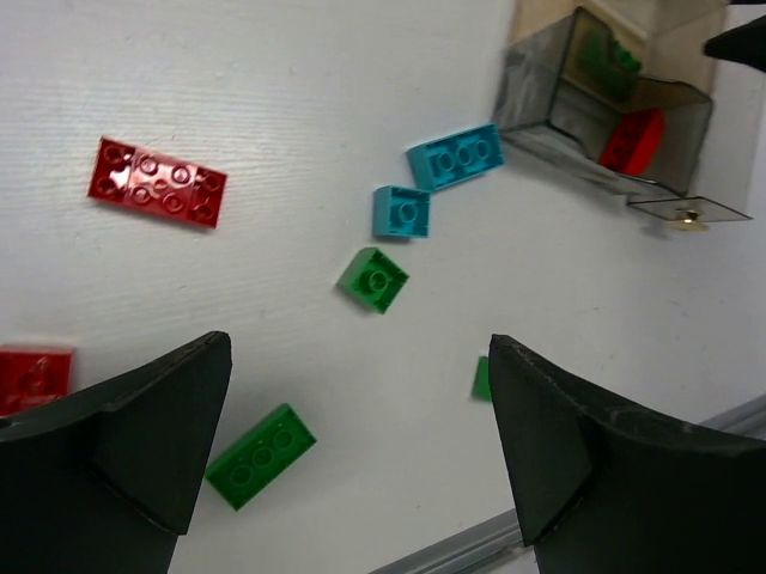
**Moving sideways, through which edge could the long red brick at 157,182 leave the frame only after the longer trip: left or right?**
right

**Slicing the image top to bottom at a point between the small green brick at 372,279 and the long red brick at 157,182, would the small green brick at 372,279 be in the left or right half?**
right

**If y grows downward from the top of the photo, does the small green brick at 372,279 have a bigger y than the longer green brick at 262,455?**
no

